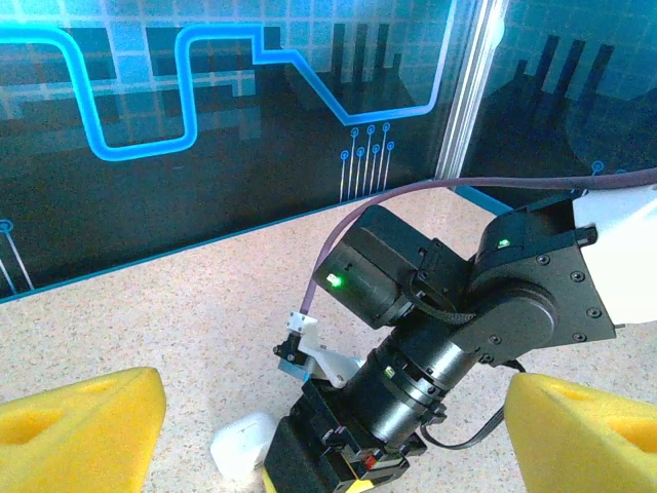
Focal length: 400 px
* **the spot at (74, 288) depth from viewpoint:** 51.2 centimeters.
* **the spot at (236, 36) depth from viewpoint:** 51.0 centimeters.
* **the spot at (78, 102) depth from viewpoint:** 44.9 centimeters.
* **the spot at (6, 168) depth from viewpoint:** 44.2 centimeters.
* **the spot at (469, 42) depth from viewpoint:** 73.7 centimeters.
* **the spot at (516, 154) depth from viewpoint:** 75.9 centimeters.
